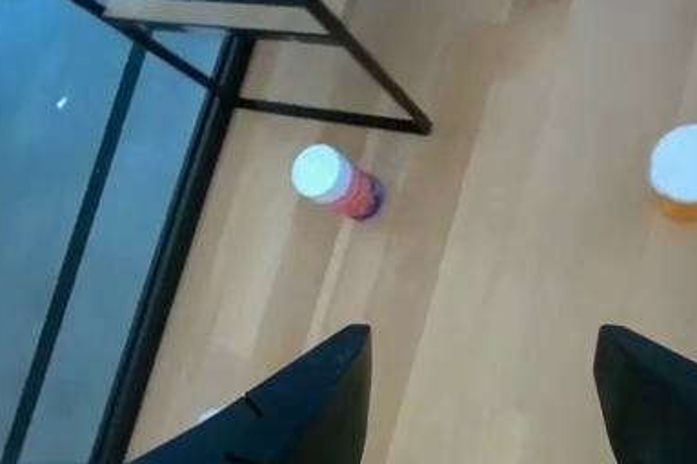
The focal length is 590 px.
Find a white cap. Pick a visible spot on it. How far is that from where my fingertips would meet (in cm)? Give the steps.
Where the fingertips would meet: pixel (484, 360), depth ≈ 11.0 cm
White cap: pixel (692, 159), depth ≈ 33.8 cm
Ahead = object depth − fingertip depth = 33.8 − 11.0 = 22.8 cm
Right of the fingertips ≈ 14.1 cm
Down from the fingertips ≈ -7.6 cm
Distance = √(ahead² + right² + down²) = √(22.8² + 14.1² + (-7.6)²) = 27.9 cm
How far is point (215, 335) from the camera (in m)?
0.519
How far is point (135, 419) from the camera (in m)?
0.530
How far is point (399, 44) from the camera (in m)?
0.490
